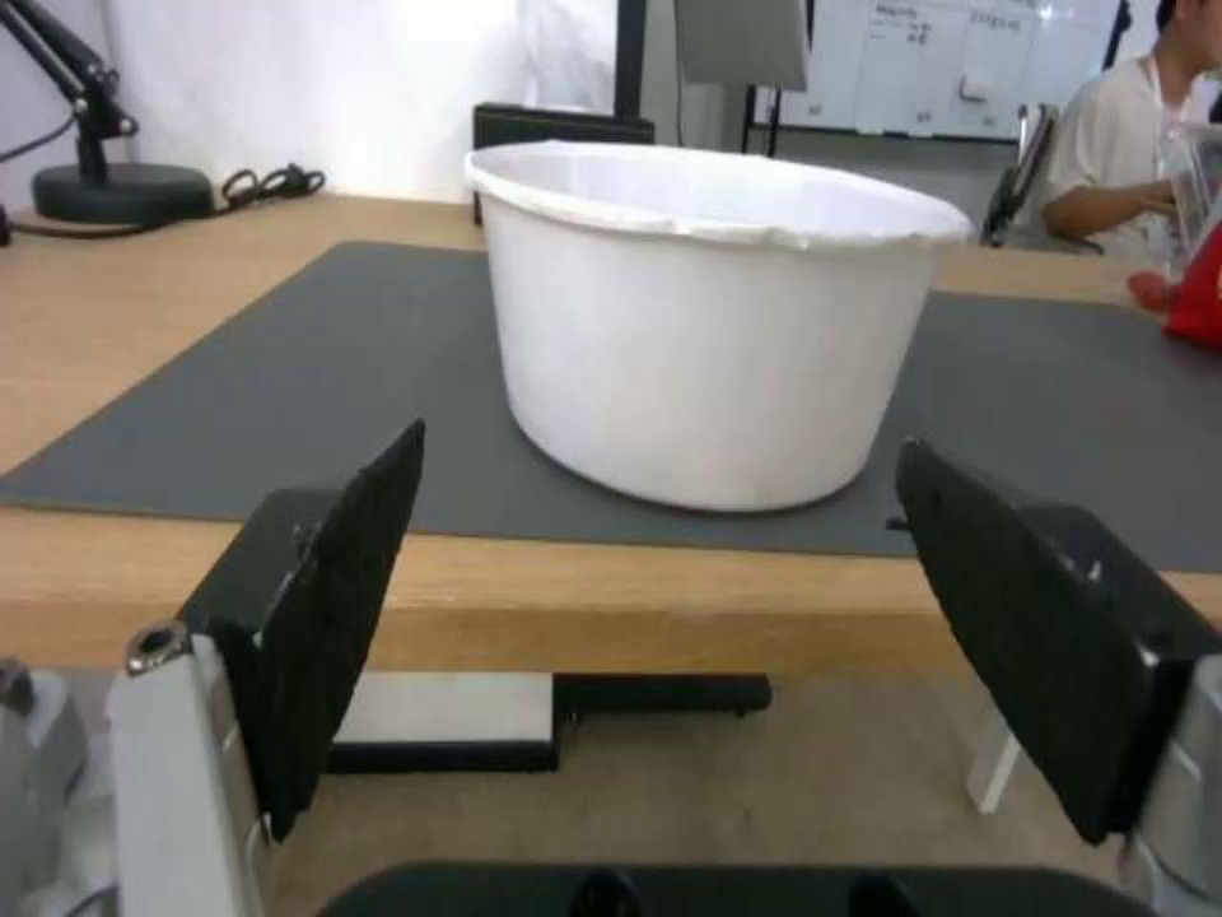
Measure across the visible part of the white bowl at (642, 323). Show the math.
True span ≈ 17.6 cm
Endpoints: (496, 308), (906, 351)
Span in the image = √((906 − 496)² + (351 − 308)²) = 412 px
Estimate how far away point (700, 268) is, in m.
0.217
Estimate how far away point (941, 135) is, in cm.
277.0
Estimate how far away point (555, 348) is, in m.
0.248
